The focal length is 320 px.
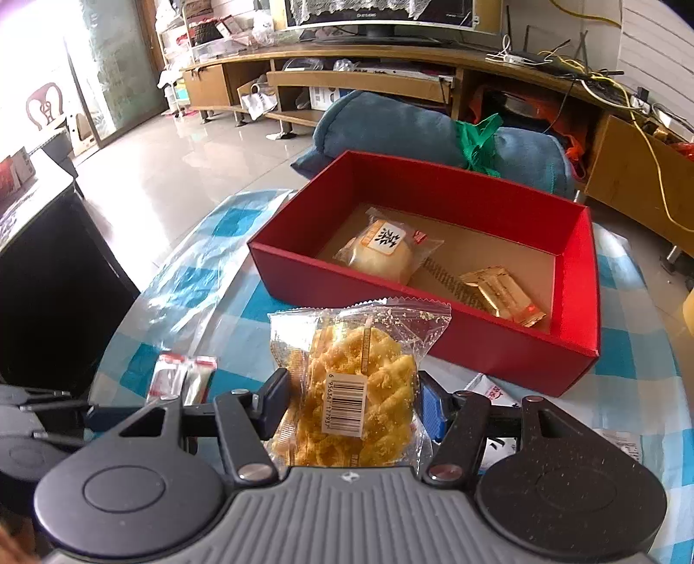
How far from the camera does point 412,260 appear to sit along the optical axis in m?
0.28

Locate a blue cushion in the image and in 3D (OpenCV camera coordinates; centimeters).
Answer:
(391, 126), at (5.1, -22.0, 36.1)

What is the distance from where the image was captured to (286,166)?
3.342 feet

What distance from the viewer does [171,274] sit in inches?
13.77

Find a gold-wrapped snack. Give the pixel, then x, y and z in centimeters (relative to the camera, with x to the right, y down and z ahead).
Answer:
(503, 295), at (13.6, -0.5, 26.3)

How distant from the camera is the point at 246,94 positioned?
113.0cm

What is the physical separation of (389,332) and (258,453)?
3.14 inches

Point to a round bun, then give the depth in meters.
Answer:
(382, 256), 0.266 meters

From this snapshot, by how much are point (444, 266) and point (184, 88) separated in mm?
2101

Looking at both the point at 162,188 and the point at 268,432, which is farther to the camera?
the point at 162,188

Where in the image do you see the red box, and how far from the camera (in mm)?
[499,352], 206 mm

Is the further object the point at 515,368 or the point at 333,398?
the point at 515,368

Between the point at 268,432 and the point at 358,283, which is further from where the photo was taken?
the point at 358,283

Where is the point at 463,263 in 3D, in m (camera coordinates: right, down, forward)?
(0.112, -0.037, 0.307)

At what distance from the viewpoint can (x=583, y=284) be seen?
0.22 m

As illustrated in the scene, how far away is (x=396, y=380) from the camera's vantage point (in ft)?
0.40

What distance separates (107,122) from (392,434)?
293.3 centimetres

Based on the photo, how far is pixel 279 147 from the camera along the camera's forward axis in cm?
113.4

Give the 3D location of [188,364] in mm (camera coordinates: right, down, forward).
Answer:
(-115, 45, 208)

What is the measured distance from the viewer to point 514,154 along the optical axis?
0.36 metres

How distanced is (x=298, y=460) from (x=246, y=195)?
395mm

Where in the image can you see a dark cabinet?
(52, 269)
